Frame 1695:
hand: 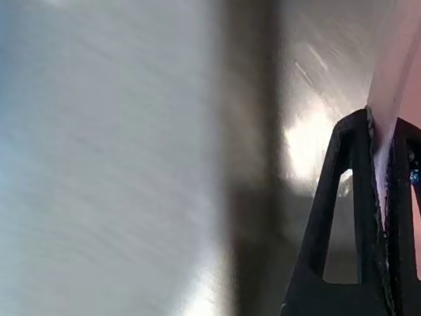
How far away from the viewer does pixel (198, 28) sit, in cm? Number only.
23.5
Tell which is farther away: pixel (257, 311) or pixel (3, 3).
pixel (257, 311)
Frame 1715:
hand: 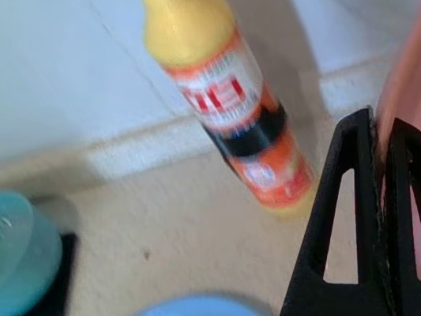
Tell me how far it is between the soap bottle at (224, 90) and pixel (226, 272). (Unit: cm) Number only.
17.6
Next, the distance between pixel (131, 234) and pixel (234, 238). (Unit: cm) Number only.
10.5
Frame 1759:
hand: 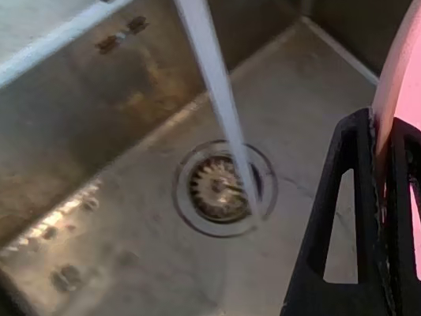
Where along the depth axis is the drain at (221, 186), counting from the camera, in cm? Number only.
61.7
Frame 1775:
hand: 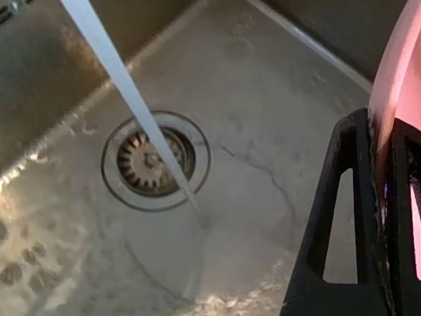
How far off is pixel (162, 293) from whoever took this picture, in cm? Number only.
56.2
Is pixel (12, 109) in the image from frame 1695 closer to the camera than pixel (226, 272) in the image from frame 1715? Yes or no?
Yes
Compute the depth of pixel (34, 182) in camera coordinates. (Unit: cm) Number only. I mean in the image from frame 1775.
61.2
